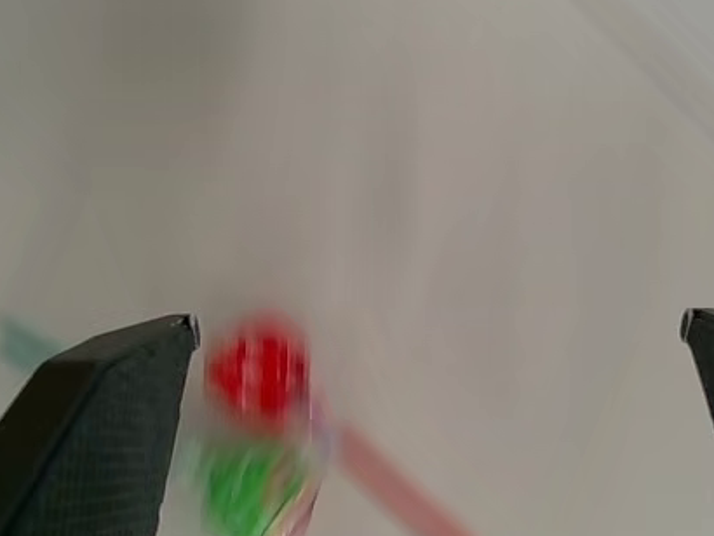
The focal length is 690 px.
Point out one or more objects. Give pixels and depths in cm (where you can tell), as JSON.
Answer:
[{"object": "red lollipop", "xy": [256, 366]}, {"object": "green lollipop", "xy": [260, 500], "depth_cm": 14.1}]

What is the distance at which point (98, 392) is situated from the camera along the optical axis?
73mm

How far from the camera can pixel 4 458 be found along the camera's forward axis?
0.211ft

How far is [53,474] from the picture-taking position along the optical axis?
0.208 ft

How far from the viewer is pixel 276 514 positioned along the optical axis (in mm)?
141

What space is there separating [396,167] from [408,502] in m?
0.10

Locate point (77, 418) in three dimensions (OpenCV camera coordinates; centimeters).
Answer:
(-2.7, 1.5, 6.8)

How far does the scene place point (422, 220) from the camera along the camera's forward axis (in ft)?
0.67

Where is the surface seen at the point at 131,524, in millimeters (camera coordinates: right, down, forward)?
(-25, 29, 79)

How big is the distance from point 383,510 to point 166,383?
9.2 centimetres

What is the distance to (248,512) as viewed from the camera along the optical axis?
139mm

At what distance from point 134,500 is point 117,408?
0.01m

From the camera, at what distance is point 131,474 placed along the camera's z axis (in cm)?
7.9

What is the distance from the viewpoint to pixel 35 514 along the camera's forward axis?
0.06 meters
